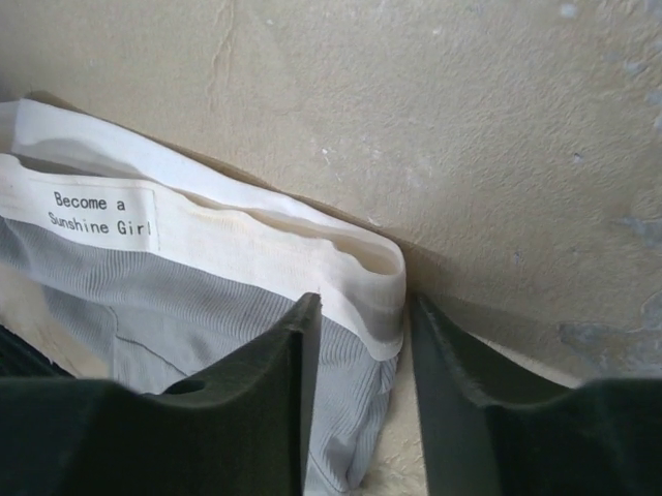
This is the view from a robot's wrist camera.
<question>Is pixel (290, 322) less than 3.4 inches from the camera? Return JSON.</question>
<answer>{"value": false}</answer>
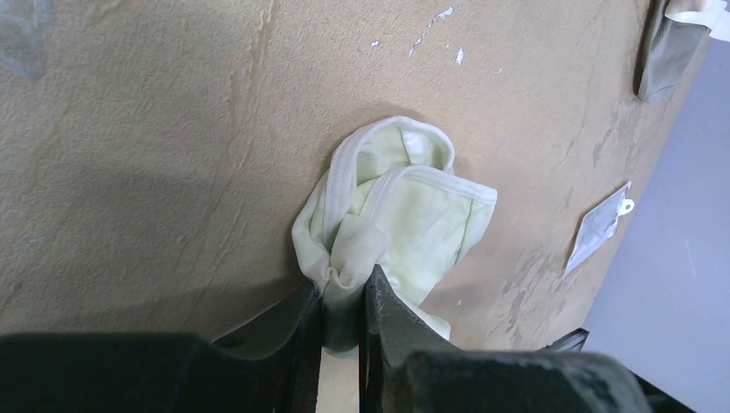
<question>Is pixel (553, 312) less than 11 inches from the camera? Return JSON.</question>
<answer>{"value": false}</answer>
